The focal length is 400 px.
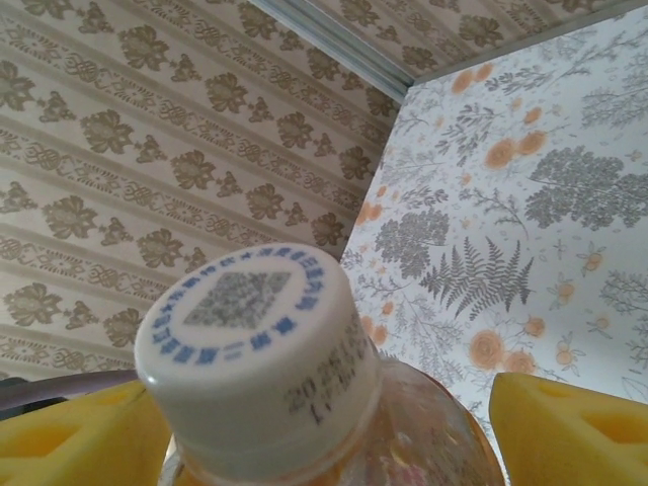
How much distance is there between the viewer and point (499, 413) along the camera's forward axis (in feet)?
0.29

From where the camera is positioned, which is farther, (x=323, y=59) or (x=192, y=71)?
(x=323, y=59)

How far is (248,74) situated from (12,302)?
0.51 metres

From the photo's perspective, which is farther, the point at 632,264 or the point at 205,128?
the point at 205,128

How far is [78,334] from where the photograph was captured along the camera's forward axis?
0.62 metres

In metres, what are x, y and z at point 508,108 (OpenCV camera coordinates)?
(0.232, -0.171, 0.500)

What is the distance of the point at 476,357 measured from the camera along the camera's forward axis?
412mm

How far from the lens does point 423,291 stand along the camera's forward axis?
1.693 ft

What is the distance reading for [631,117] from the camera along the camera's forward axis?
0.36 metres

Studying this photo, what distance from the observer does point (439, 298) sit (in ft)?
1.60

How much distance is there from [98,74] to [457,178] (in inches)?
21.39

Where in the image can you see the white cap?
[253, 344]

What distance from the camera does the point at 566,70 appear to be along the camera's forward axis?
44.5cm

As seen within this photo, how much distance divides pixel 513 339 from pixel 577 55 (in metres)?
0.33

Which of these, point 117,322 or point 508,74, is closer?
point 508,74

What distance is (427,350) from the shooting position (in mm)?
473

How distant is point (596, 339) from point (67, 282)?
0.68m

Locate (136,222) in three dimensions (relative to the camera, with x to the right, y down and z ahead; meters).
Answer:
(-0.306, -0.033, 0.631)
